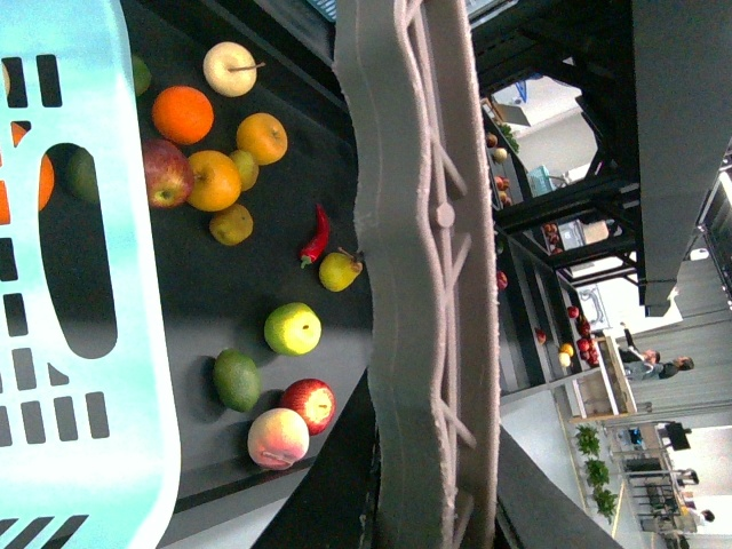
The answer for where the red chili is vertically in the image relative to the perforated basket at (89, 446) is up.
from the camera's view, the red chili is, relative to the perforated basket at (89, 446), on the right.
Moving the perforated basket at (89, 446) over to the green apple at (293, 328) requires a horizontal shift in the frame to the right.
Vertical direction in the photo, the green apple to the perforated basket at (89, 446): down.
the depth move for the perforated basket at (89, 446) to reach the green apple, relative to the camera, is farther
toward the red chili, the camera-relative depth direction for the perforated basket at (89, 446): farther
